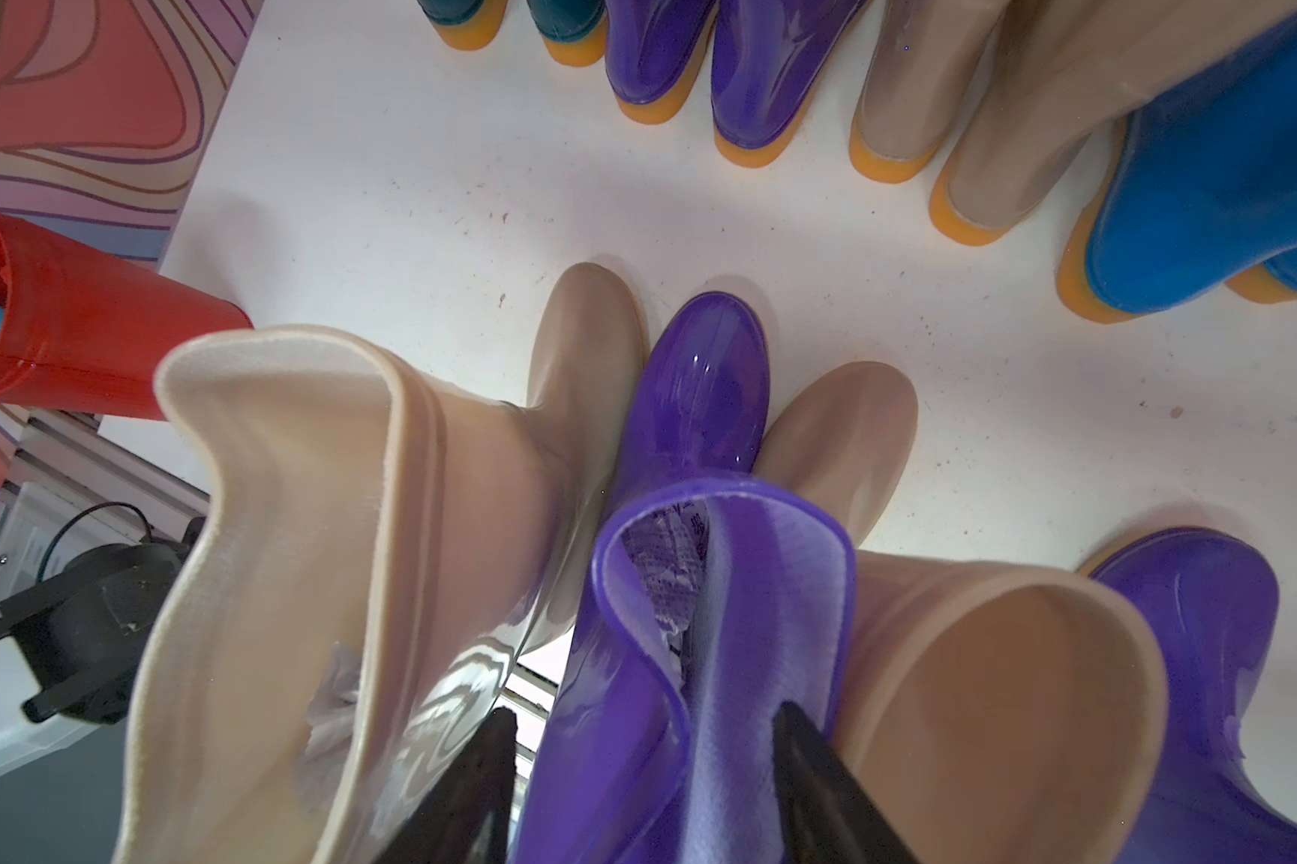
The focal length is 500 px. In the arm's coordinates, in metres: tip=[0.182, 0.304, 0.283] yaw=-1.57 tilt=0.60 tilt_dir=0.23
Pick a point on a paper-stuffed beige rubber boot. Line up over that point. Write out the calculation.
Paper-stuffed beige rubber boot: pixel (303, 503)
Spot straight below the gripper: (709, 570)
Offset right in the picture ≈ -0.104 m
Offset up in the picture ≈ 0.040 m
Picture right, in the arm's axes = (cos(yaw), sin(yaw)) = (cos(-1.57), sin(-1.57)) = (0.001, -1.000)
Picture up, in the arm's axes = (-sin(yaw), cos(yaw)) = (1.000, 0.001)
Move = offset right · picture right + offset up · picture up = -0.104 · (0.001, -1.000) + 0.040 · (1.000, 0.001) = (0.040, 0.104) m
Goal = tip + move = (0.182, 0.304) + (0.040, 0.104) = (0.222, 0.408) m
Length of the move = √(0.040² + 0.104²) = 0.111 m
Lined up before moving (within 0.02 m)? 0.111 ≥ 0.02, so no
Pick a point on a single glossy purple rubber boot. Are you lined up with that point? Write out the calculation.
Single glossy purple rubber boot: pixel (700, 401)
Spot straight below the gripper: (709, 570)
Offset right in the picture ≈ -0.003 m
Offset up in the picture ≈ 0.103 m
Picture right, in the arm's axes = (cos(yaw), sin(yaw)) = (cos(-1.57), sin(-1.57)) = (0.001, -1.000)
Picture up, in the arm's axes = (-sin(yaw), cos(yaw)) = (1.000, 0.001)
Move = offset right · picture right + offset up · picture up = -0.003 · (0.001, -1.000) + 0.103 · (1.000, 0.001) = (0.103, 0.003) m
Goal = tip + move = (0.182, 0.304) + (0.103, 0.003) = (0.285, 0.307) m
Length of the move = √(0.103² + 0.003²) = 0.103 m
Lined up (within 0.02 m)? 0.103 ≥ 0.02, so no
